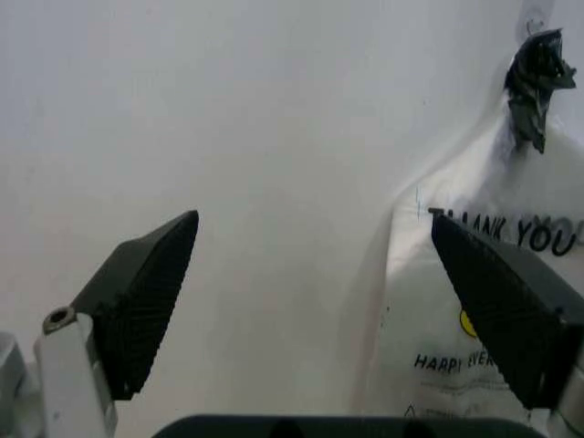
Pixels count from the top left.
Hey, which is nearer the camera, the spot at pixel [375, 268] or the spot at pixel [148, 91]? Answer: the spot at pixel [148, 91]
For this image, is the spot at pixel [427, 17] less than 200 mm away from the camera? Reply YES or NO. Answer: NO
How far does the camera sit from the spot at pixel [223, 194]? Answer: 388 mm
What's the camera's distance to the spot at pixel [389, 391]? Answer: 390 mm
How far back from the lens is the spot at pixel [244, 260]? Answer: 406 mm
Tell me the distance from the camera to the spot at pixel [54, 191]. Answer: 369 mm
